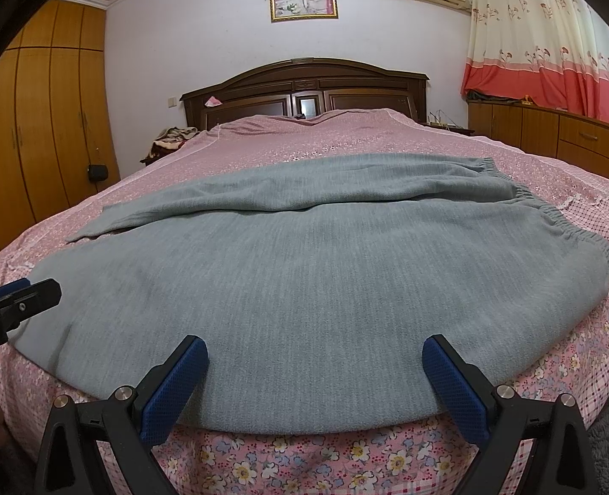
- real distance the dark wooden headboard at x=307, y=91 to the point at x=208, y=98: 1.04 meters.
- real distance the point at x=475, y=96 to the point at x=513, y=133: 0.76 meters.
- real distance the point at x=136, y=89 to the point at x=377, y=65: 2.75 meters.
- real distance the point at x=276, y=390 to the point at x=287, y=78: 2.77 meters.
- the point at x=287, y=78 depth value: 2.23 meters.
